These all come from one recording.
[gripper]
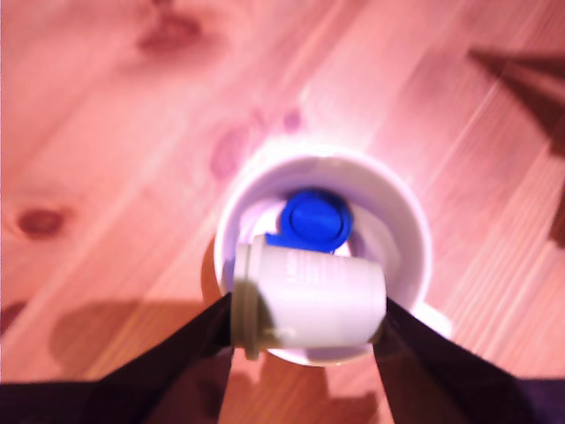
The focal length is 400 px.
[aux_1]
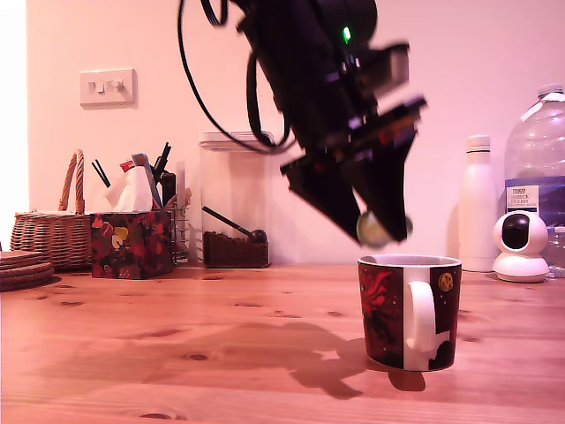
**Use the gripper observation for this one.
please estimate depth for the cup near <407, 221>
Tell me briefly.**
167 mm from the camera.

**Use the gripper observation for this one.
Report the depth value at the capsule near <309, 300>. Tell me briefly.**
Somewhere near 100 mm.

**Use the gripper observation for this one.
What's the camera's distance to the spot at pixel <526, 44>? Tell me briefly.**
255 mm from the camera.

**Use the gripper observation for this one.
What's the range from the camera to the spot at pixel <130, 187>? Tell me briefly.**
224 mm from the camera.

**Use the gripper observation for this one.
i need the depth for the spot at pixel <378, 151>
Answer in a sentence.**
The depth is 239 mm.

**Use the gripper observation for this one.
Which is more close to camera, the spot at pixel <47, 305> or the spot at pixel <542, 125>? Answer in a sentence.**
The nearer one is the spot at pixel <47, 305>.

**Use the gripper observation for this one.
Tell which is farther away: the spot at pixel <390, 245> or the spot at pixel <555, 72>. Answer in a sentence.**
The spot at pixel <555, 72> is more distant.

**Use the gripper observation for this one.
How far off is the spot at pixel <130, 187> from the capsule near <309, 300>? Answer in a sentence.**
It's about 158 mm.

